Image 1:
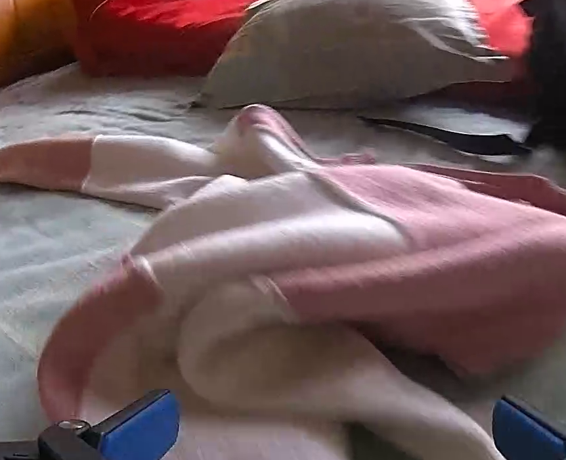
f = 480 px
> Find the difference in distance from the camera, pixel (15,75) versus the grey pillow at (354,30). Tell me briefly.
52.8 cm farther.
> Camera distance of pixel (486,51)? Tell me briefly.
Maybe 58.2 cm.
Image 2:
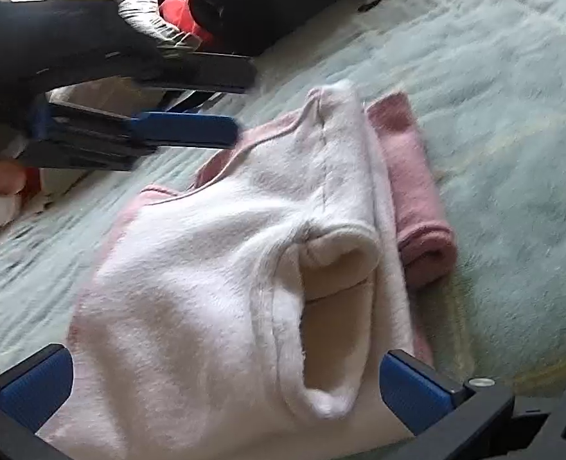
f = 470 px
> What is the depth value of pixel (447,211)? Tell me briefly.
25.5 cm, roughly.
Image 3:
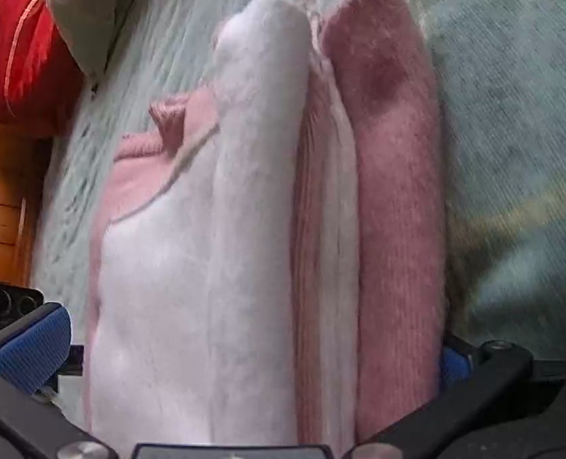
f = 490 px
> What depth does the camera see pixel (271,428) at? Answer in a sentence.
It's 10.4 cm away.
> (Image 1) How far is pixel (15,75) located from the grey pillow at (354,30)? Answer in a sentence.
That's roughly 100.8 cm.
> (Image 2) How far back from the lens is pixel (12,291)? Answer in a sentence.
I'd estimate 60.7 cm.
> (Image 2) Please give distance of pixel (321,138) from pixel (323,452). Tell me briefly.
Straight line: 17.8 cm.
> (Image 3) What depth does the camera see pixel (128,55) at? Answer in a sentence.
Its depth is about 61.1 cm.
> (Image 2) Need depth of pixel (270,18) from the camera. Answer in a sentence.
It's roughly 71.4 cm from the lens.
